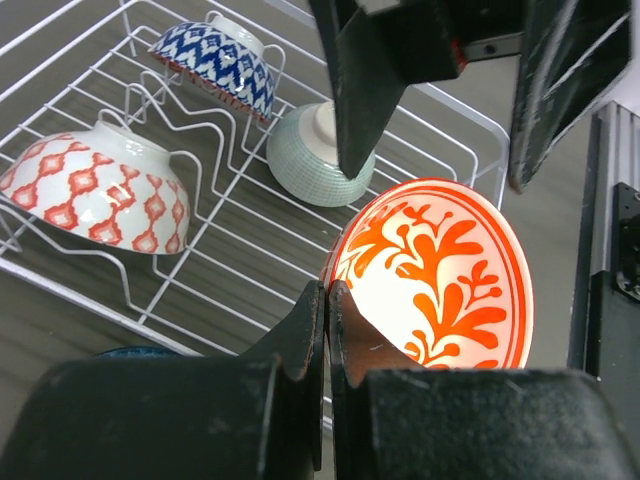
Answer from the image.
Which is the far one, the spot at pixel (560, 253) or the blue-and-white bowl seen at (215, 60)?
the spot at pixel (560, 253)
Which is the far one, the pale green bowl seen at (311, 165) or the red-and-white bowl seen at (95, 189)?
the pale green bowl
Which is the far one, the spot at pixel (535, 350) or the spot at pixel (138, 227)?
the spot at pixel (535, 350)
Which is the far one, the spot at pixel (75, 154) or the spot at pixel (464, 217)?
the spot at pixel (75, 154)
